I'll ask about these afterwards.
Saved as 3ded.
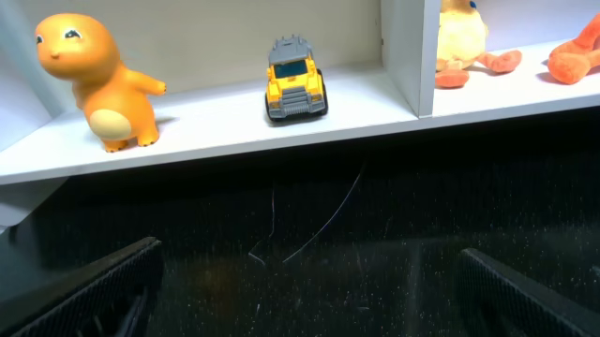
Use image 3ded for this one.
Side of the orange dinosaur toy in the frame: left.
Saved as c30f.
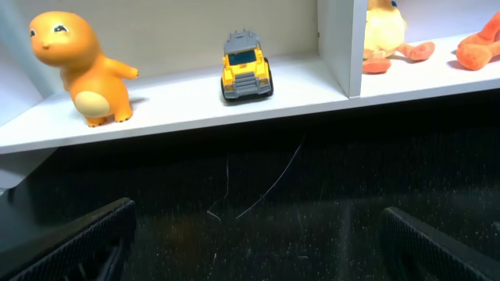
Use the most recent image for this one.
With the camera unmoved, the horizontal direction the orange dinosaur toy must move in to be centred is right.
